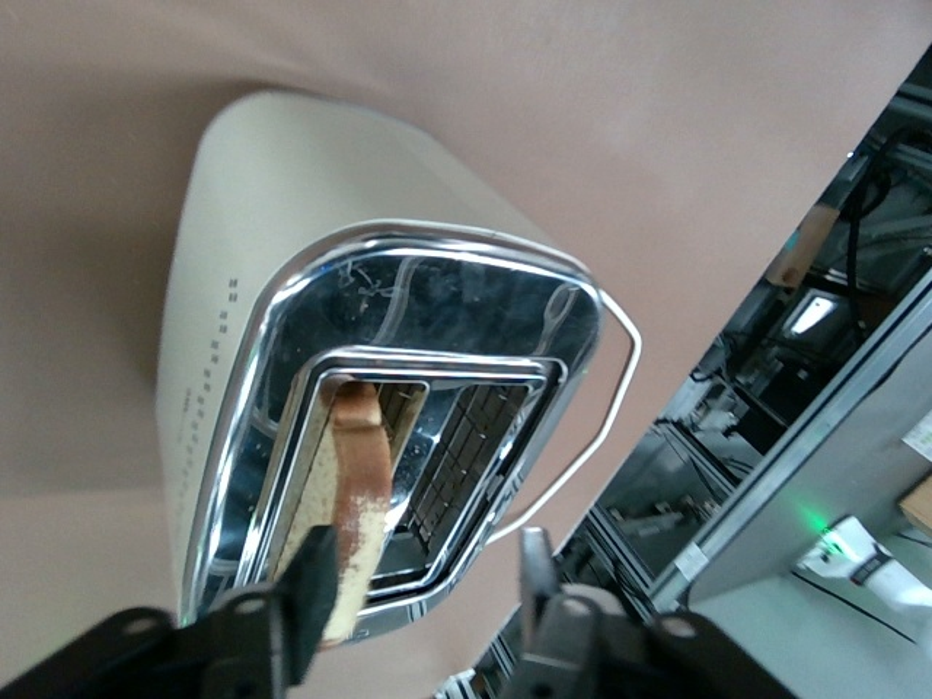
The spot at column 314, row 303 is 17.6cm above the table.
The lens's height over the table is 32.1cm.
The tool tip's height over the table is 24.1cm.
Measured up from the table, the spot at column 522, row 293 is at 17.8cm.
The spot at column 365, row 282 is 17.7cm above the table.
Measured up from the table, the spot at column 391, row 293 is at 17.7cm.
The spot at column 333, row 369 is 17.8cm above the table.
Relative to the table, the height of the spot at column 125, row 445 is 0.0cm.
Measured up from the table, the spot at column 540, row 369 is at 17.9cm.
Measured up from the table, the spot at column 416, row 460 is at 17.7cm.
